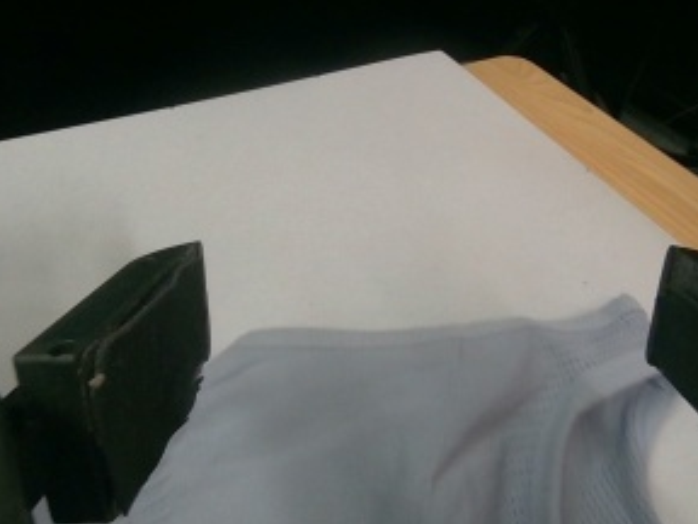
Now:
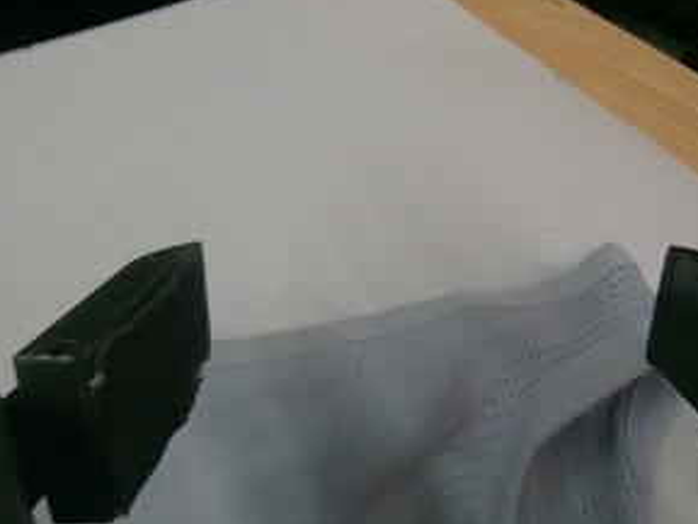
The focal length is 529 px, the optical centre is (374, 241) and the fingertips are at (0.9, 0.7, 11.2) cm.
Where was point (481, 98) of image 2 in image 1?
[526, 180]
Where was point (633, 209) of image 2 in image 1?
[642, 274]
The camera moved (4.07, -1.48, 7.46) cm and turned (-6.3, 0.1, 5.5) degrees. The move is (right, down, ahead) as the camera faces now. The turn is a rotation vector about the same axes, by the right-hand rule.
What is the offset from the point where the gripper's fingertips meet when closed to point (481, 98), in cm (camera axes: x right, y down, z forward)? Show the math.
Same point in image 1: (526, 180)
Lens distortion: small
With the camera's turn undone = (526, 180) rotated by (6.3, -0.1, -5.5) degrees = (519, 106)
Parallax in x = 519 - 481 = 38 px
Pixels from centre = 519 - 374 = 145 px
Depth = (focal length * move right - pixels from centre * move ahead) / parallax = (529 * 4.07 - 145 * 7.46) / 38 = (2153.03 - 1081.7) / 38 = 1071.33 / 38 = 28.2 cm
Right of the camera = (x - centre x) * depth / focal length = (481 - 374) * 28.2 / 529 = 5.7 cm
Down from the camera = (y - centre y) * depth / focal length = (98 - 241) * 28.2 / 529 = -7.6 cm
Offset = (right, down, depth) - fingertips = (5.7, -7.6, 28.2) - (0.9, 0.7, 11.2) = (4.8, -8.3, 17.0) cm
Between the fingers? no
